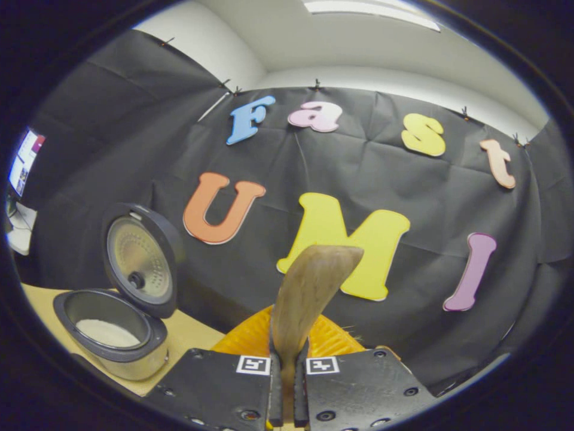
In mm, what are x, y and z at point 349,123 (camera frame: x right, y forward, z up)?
(256, 705, 436)

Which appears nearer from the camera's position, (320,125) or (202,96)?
(320,125)

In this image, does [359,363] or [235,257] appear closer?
[359,363]

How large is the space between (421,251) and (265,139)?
29.36 inches

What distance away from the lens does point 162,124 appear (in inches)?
28.76

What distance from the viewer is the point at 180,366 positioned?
1.93 inches

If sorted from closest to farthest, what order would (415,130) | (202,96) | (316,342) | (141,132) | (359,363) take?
(359,363) → (316,342) → (415,130) → (141,132) → (202,96)

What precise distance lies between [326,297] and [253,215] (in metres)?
0.59

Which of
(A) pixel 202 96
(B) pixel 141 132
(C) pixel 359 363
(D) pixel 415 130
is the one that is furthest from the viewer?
(A) pixel 202 96

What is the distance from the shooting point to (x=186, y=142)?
86.1 cm

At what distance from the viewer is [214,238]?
0.65 metres

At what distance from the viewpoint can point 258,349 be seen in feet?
0.25

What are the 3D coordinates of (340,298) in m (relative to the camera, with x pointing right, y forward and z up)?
(0.151, 0.486, -0.256)

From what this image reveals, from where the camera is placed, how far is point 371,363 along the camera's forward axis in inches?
2.18

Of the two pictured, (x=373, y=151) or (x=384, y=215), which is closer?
(x=384, y=215)

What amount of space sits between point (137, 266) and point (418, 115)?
3.675 feet

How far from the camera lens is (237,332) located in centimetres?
9.2

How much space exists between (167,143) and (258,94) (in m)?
0.63

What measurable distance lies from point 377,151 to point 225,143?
0.67 m

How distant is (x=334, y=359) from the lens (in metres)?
0.06

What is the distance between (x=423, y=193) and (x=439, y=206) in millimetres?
73

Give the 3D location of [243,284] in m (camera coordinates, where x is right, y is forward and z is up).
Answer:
(-0.138, 0.570, -0.240)

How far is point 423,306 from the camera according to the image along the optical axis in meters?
0.39
